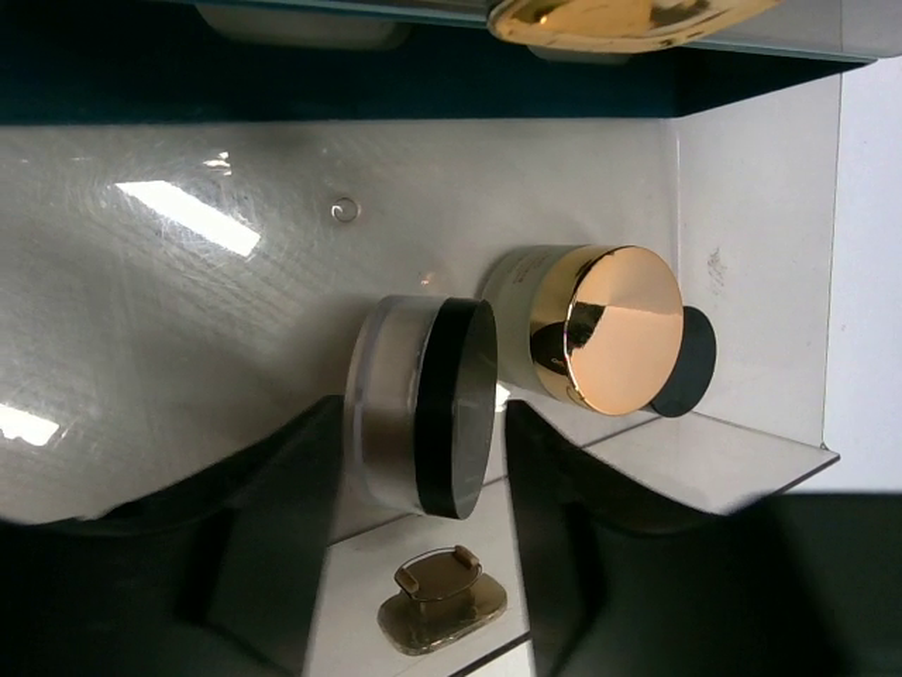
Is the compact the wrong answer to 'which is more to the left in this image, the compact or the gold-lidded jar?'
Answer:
no
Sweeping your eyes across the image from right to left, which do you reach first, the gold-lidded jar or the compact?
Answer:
the gold-lidded jar
